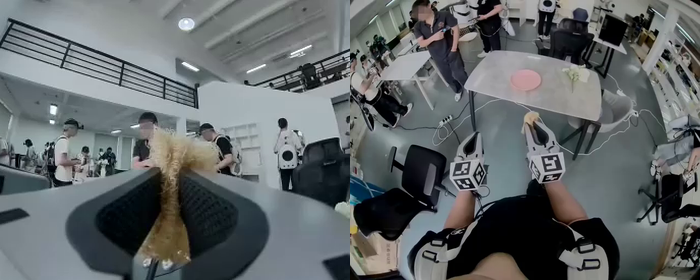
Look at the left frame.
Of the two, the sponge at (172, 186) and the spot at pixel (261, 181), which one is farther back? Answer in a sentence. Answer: In terms of distance to the camera, between the sponge at (172, 186) and the spot at pixel (261, 181) the larger belongs to the spot at pixel (261, 181).
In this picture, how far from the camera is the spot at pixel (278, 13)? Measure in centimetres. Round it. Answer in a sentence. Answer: Measured from the camera, the spot at pixel (278, 13) is 389 centimetres away.
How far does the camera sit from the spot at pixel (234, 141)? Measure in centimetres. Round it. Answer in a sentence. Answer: The distance between the lens and the spot at pixel (234, 141) is 434 centimetres.
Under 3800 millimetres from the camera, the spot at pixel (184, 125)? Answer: No
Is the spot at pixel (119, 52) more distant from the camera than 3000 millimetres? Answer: Yes
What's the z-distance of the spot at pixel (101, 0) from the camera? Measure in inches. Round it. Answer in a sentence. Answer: The estimated depth of the spot at pixel (101, 0) from the camera is 122 inches.
